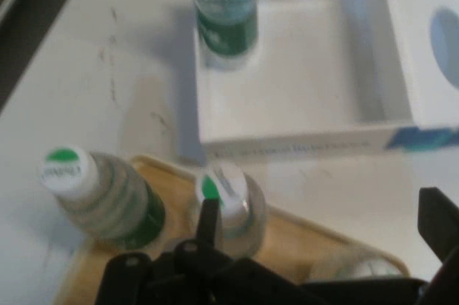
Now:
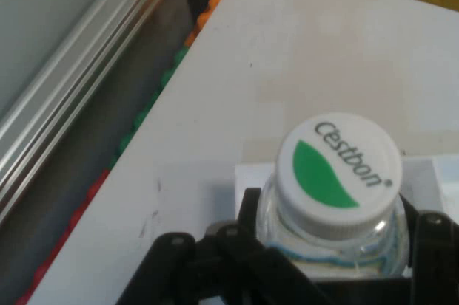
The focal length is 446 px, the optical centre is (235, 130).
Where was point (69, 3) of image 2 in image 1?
out of view
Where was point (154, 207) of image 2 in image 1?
[111, 36]
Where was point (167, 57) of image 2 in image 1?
out of view
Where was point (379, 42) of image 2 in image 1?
out of view
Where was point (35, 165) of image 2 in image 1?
out of view
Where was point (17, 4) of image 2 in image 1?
out of view
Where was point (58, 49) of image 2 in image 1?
out of view
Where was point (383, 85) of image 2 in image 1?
out of view
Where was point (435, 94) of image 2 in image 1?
out of view
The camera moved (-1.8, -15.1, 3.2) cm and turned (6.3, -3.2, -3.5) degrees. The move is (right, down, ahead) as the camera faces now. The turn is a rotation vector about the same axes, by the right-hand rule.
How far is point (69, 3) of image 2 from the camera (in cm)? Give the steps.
In image 1: out of view, so can't triangulate
Estimated depth ~ 68.2 cm
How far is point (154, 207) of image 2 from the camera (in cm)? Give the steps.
In image 1: (111, 36)
Lens distortion: small
Corrected for the turn = (111, 36) rotated by (-6.3, 3.2, 3.5) degrees = (144, 81)
Shift in y = 81 - 207 = -126 px
Pixels from centre = 81 - 130 = -49 px
Depth = (focal length * move down - pixels from centre * move ahead) / shift = (446 * (-15.1) - (-49) * 3.2) / (-126) = (-6734.6 - (-156.8)) / (-126) = -6577.8 / (-126) = 52.2 cm
